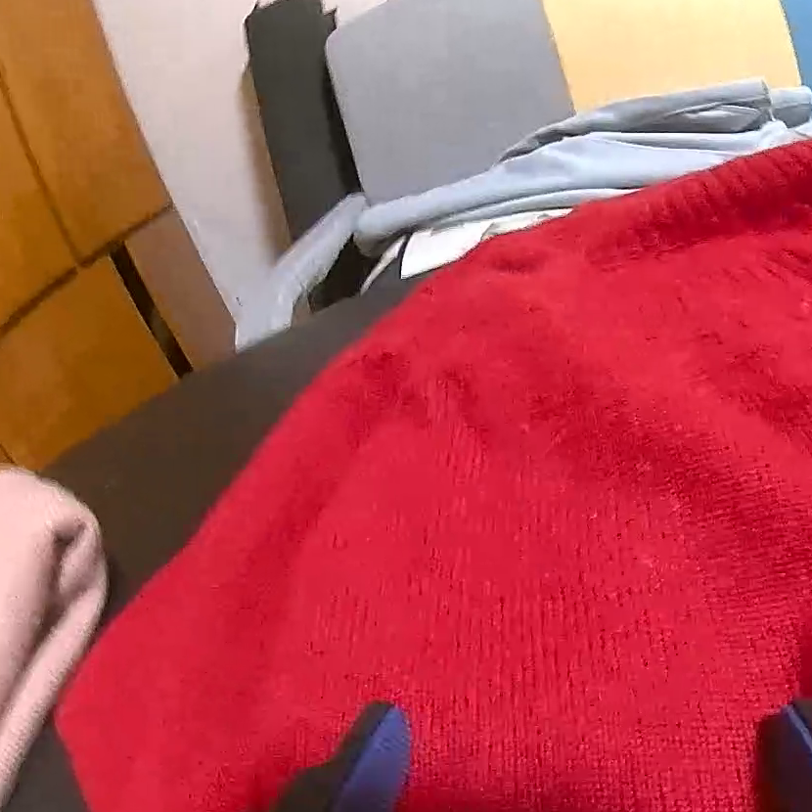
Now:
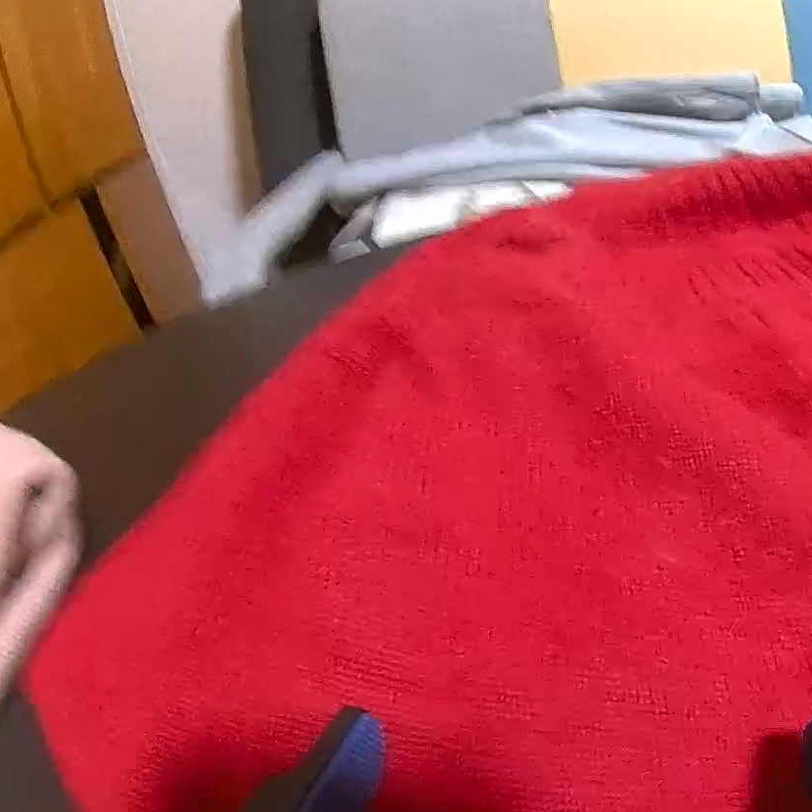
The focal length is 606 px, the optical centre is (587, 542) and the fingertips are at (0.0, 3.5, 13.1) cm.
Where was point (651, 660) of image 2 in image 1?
[639, 671]
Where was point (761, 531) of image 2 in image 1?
[748, 537]
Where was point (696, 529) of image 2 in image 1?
[681, 539]
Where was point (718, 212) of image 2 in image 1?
[706, 217]
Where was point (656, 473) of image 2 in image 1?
[644, 485]
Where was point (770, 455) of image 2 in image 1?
[758, 460]
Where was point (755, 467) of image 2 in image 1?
[743, 473]
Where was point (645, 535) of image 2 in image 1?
[631, 547]
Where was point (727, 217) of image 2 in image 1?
[715, 221]
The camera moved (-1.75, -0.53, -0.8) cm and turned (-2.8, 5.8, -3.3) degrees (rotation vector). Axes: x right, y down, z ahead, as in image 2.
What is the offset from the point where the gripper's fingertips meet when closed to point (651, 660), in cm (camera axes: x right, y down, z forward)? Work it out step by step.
Same point in image 1: (639, 671)
Lens distortion: small
With the camera's turn undone = (639, 671) rotated by (2.8, -5.8, 3.3) degrees = (571, 641)
Shift in x = 571 - 651 = -80 px
Pixels from centre = 571 - 587 = -16 px
Depth = (focal length · move right - pixels from centre · move ahead) / shift = (606 · (-1.75) - (-16) · (-0.8)) / (-80) = (-1060.5 - 12.8) / (-80) = -1073.3 / (-80) = 13.4 cm
Right of the camera = (x - centre x) · depth / focal length = (651 - 587) · 13.4 / 606 = 1.4 cm
Down from the camera = (y - centre y) · depth / focal length = (660 - 542) · 13.4 / 606 = 2.6 cm
Offset = (right, down, depth) - fingertips = (1.4, 2.6, 13.4) - (0.0, 3.5, 13.1) = (1.4, -0.9, 0.3) cm
Between the fingers? maybe
